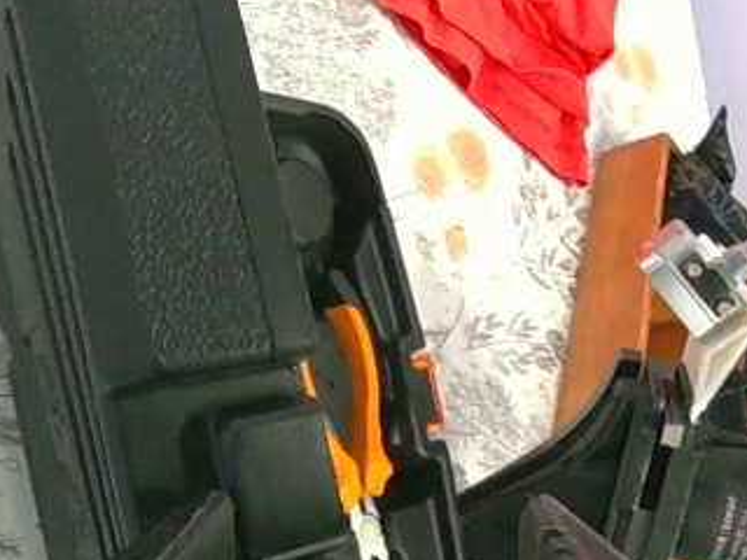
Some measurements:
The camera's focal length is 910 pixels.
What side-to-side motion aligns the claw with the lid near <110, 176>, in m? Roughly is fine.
left 0.04 metres
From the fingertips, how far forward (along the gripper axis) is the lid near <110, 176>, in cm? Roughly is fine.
~4 centimetres
